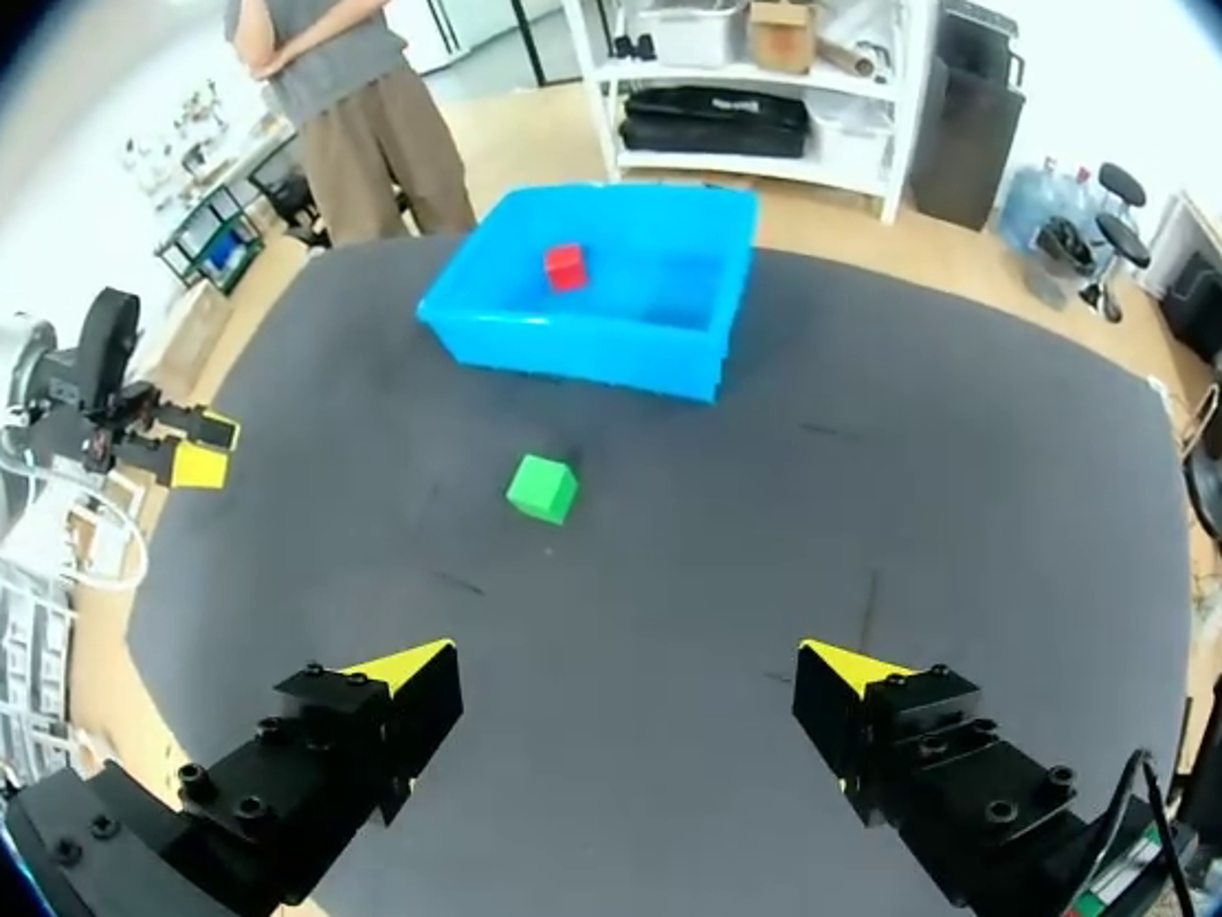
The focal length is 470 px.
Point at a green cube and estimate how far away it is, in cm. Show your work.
Location: (543, 487)
Edge pixels: (515, 473), (572, 502)
Apparent size = sqrt((572 - 515)^2 + (502 - 473)^2) = 64 px
Physical size: about 4.0 cm
Distance from the camera = focal length * physical size / apparent size = 470 * 4.0 / 64 = 29.4 cm
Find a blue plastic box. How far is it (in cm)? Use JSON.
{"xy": [664, 249], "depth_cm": 37.4}
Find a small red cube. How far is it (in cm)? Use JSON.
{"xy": [568, 273], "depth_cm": 35.8}
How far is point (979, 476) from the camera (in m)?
0.263
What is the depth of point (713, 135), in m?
1.334
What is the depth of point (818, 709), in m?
0.096
